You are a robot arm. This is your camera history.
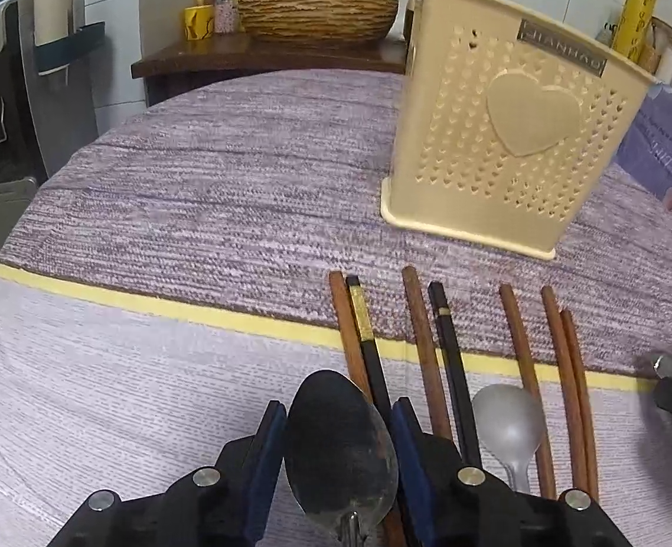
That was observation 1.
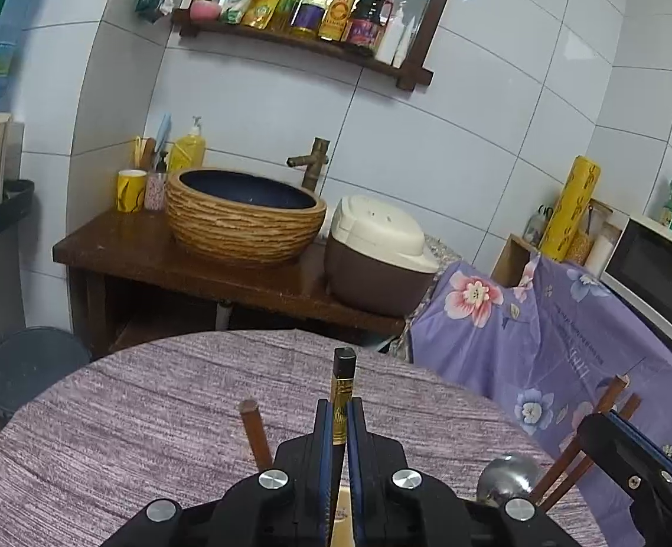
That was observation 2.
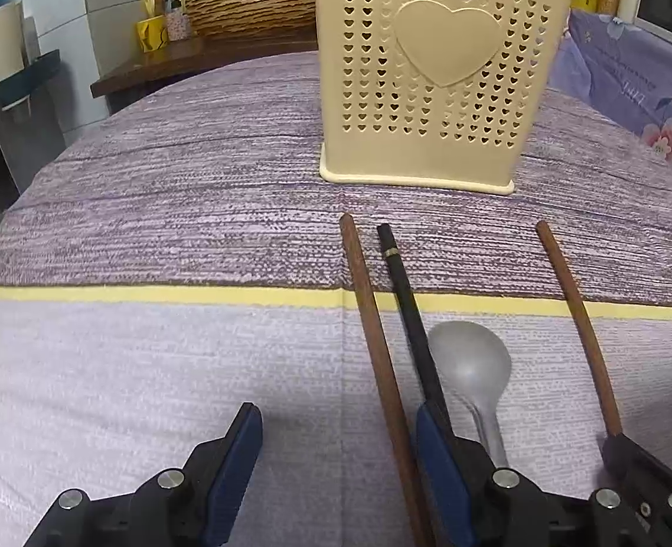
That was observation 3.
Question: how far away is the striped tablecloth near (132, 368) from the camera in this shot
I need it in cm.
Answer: ~13.3 cm

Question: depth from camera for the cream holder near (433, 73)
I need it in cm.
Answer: ~16.7 cm

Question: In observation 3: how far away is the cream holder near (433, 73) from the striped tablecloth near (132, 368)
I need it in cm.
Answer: ~20.3 cm

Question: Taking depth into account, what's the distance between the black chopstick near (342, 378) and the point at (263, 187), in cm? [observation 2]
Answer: ~89.4 cm

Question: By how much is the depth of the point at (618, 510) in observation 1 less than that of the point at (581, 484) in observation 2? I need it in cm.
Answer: 45.2 cm

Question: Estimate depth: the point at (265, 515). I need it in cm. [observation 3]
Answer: ~9.6 cm

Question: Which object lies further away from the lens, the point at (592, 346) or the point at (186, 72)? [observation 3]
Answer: the point at (186, 72)

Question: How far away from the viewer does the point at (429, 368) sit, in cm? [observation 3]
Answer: ~13.1 cm

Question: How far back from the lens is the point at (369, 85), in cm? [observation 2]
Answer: ~96.7 cm

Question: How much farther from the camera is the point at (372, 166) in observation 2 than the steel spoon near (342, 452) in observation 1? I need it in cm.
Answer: 97.1 cm

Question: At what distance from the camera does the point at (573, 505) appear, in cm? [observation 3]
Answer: ~5.5 cm

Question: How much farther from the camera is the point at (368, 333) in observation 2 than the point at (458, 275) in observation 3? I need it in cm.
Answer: 60.5 cm

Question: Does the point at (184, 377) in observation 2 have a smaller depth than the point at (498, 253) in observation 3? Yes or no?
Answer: no

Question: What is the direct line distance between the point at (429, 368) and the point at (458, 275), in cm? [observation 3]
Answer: ~5.7 cm

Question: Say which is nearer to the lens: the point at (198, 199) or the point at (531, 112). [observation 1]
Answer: the point at (531, 112)

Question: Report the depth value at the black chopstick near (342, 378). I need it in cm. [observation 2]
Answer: ~12.1 cm

